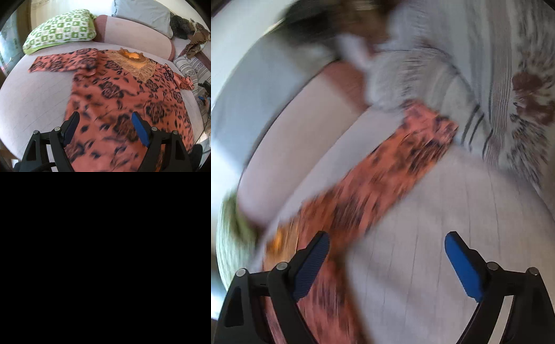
> What depth does the camera see the spot at pixel (57,41) at? Answer in a sentence.
The camera is separated from the spot at pixel (57,41) by 34.6cm.
> Estimate the real-world distance between the spot at pixel (152,109) and the spot at pixel (57,41). Answer in a sentence.
A straight line from the spot at pixel (152,109) to the spot at pixel (57,41) would be 55.7cm long.
> Report the depth value at the spot at pixel (102,50). Answer in a sentence.
The distance between the lens and the spot at pixel (102,50) is 35.4cm.
> depth of the spot at pixel (97,80)
Answer in a sentence.
Relative to the camera, the spot at pixel (97,80) sits at a depth of 23.1cm.
> Guess how far the spot at pixel (65,71) is from the lens. Answer in a sentence.
Looking through the camera, the spot at pixel (65,71) is about 24.0cm away.
